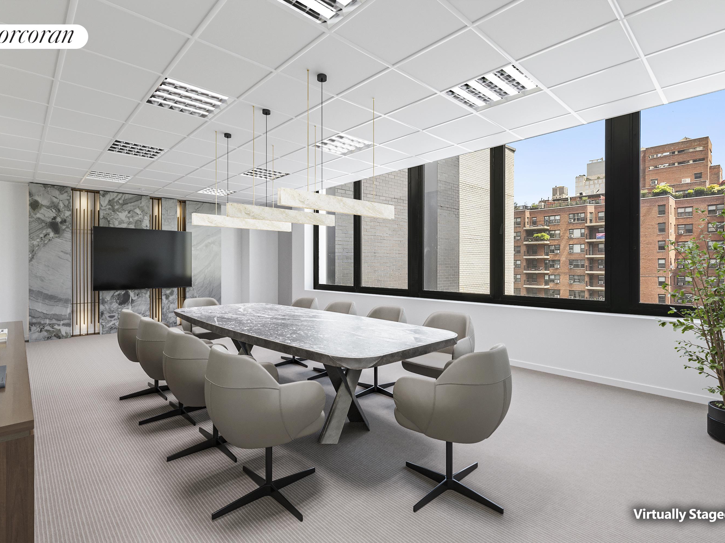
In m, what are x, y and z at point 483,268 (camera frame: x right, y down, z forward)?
(1.79, -0.04, 5.69)

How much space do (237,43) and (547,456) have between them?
3724mm

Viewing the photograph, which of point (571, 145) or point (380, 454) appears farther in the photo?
point (571, 145)

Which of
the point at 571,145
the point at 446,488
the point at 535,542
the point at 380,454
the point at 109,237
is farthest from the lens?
the point at 109,237

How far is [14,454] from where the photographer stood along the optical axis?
4.76 feet

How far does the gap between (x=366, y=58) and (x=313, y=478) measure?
304 centimetres

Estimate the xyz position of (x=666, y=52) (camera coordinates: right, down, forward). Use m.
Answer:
(2.20, -1.59, 2.80)

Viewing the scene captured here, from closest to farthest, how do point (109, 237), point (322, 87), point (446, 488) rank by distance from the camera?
point (446, 488) < point (322, 87) < point (109, 237)

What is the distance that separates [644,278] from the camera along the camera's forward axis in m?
4.27

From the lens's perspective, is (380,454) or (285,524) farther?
(380,454)

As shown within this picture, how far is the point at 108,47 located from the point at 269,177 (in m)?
3.96

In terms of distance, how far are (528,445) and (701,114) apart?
3.91m

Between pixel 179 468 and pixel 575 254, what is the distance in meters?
4.79

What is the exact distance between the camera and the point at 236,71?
10.2 ft

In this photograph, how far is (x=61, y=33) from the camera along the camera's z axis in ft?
7.96

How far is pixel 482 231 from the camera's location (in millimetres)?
5744

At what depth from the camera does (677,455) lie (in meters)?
2.79

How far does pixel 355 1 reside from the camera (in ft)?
7.79

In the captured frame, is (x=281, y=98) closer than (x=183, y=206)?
Yes

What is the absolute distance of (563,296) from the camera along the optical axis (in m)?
4.92

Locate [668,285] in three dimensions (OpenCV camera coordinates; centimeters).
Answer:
(327, 15, 413)

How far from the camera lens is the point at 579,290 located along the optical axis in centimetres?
476

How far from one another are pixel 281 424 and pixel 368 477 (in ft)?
2.73
